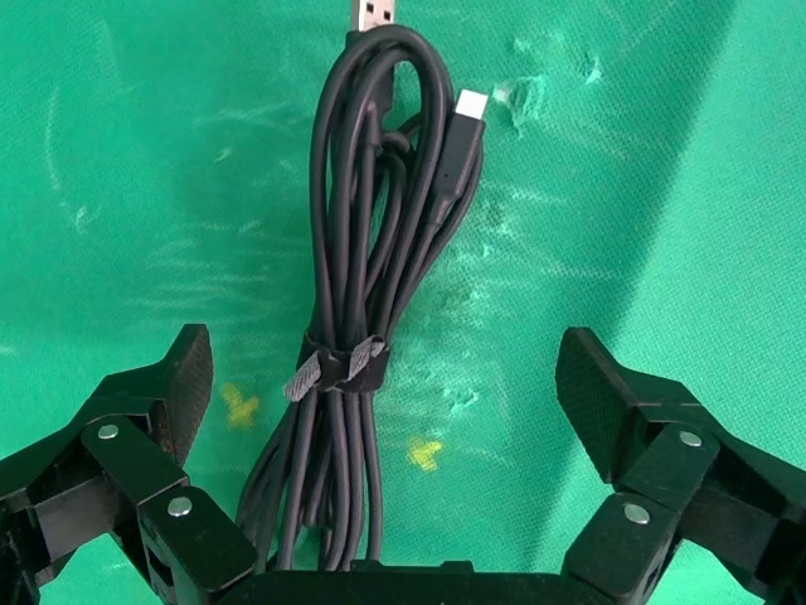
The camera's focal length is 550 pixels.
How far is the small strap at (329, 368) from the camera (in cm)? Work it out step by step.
Real size ~ 2.3 cm
Edges: (299, 368), (385, 369)
Size in pixels = sqrt((385 - 299)**2 + (369 - 368)**2) = 86 px
Distance = focal length * real size / size in pixels = 550 * 2.3 / 86 = 14.7 cm
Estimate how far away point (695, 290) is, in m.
0.168
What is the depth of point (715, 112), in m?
0.157
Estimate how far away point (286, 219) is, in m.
0.163
